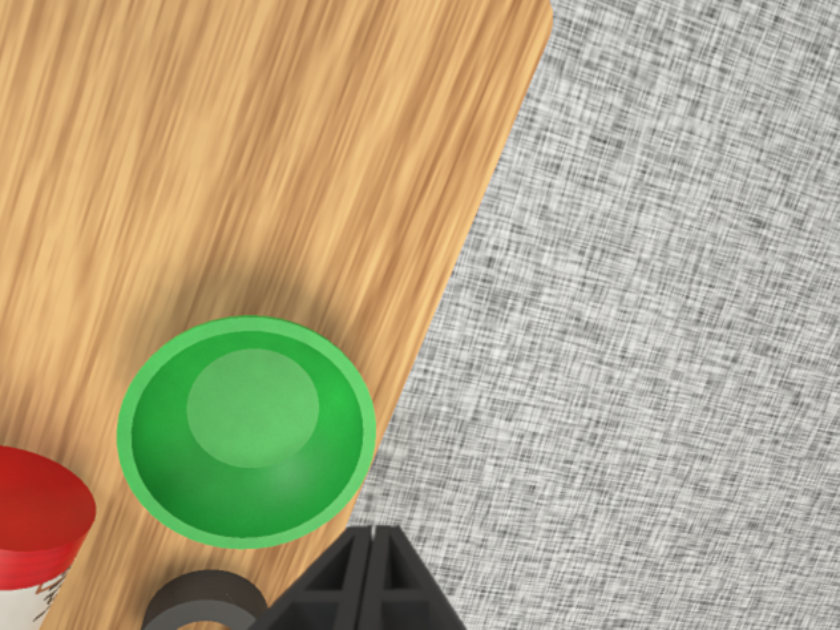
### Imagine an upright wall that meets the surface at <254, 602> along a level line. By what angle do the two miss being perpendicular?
90 deg

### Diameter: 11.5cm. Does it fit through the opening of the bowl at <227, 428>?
no

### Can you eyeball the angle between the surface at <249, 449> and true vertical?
90 deg

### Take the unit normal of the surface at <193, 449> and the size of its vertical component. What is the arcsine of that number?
48 deg

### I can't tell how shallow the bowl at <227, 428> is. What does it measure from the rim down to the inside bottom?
2.5cm

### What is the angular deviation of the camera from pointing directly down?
19 deg

